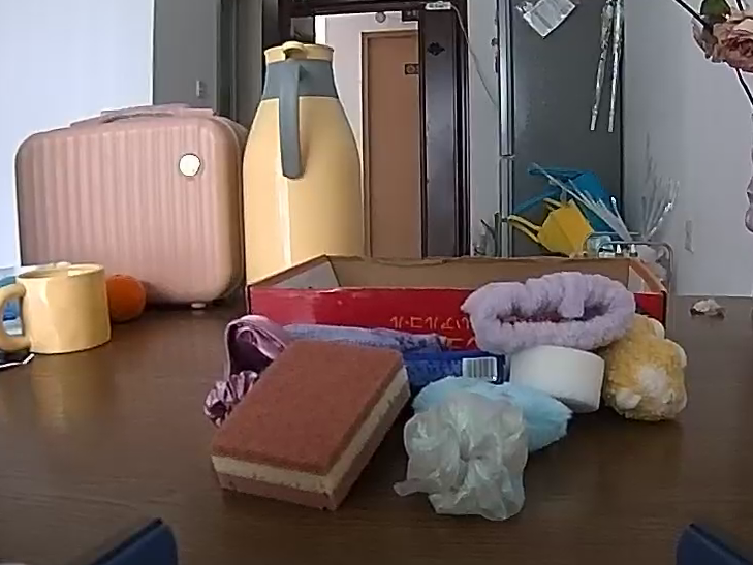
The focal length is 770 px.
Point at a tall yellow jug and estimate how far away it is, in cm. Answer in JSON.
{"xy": [302, 179], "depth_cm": 81.5}
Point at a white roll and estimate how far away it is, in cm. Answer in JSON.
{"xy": [558, 375], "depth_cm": 45.8}
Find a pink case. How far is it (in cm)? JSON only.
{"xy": [129, 210], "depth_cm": 87.4}
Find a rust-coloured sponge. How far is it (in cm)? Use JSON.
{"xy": [315, 421], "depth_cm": 37.7}
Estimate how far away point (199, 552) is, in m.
0.321
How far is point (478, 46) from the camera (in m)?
4.747
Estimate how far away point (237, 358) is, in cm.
46.5
